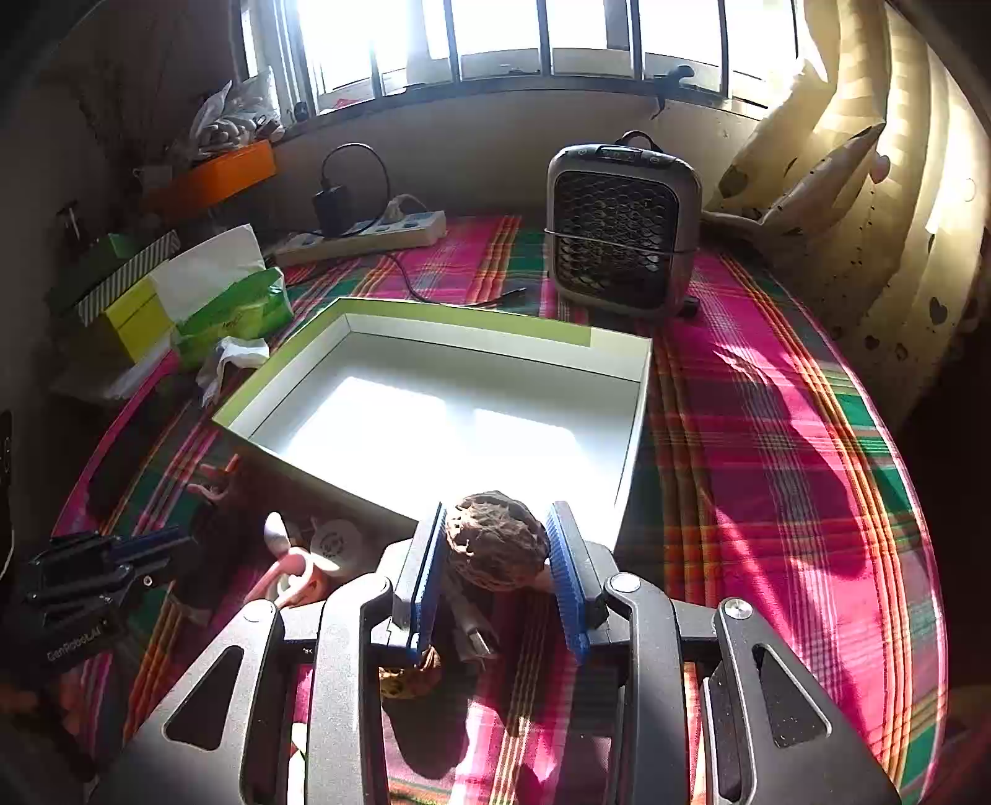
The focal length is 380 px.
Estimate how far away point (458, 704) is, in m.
0.121
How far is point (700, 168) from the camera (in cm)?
42.8
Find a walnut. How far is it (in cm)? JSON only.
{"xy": [500, 546], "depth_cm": 9.8}
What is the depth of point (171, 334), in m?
0.293
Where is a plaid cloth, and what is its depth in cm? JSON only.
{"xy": [772, 490], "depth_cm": 16.9}
